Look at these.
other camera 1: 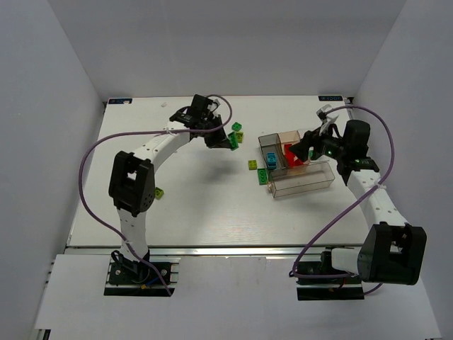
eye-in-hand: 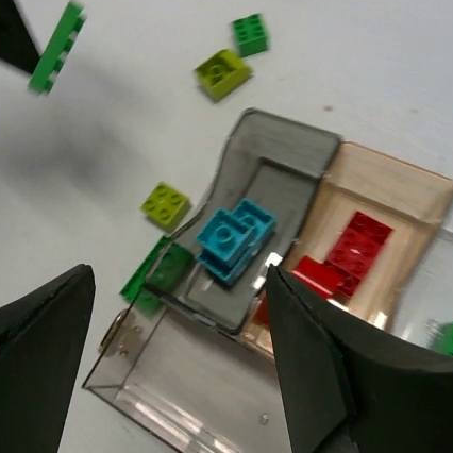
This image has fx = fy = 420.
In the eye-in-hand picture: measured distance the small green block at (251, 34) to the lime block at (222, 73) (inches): 2
